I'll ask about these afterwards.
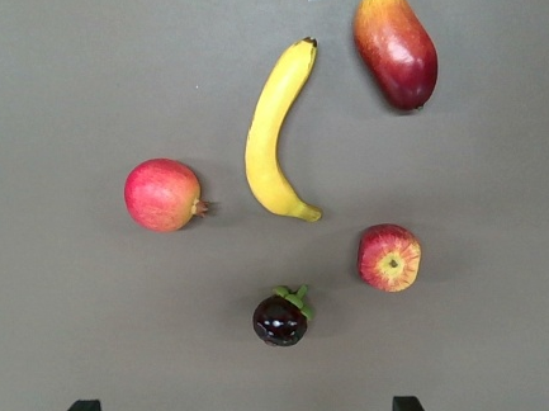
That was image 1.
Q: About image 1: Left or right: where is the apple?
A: Right.
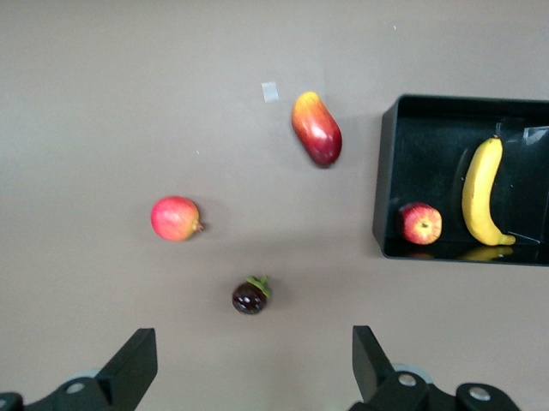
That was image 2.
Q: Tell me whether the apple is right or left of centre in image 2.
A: Right.
